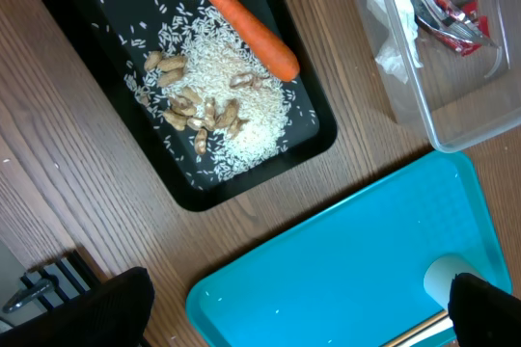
To center on the black tray at (197, 191), the arm must translate left.
Along where the gripper points, the separation between its tips and the carrot at (272, 51) is 26 centimeters.
The gripper's remaining advance to be level with the black tray at (197, 191) is 24 centimeters.
The gripper is lined up with the carrot at (272, 51) once it moves 3 centimeters left and 5 centimeters up.
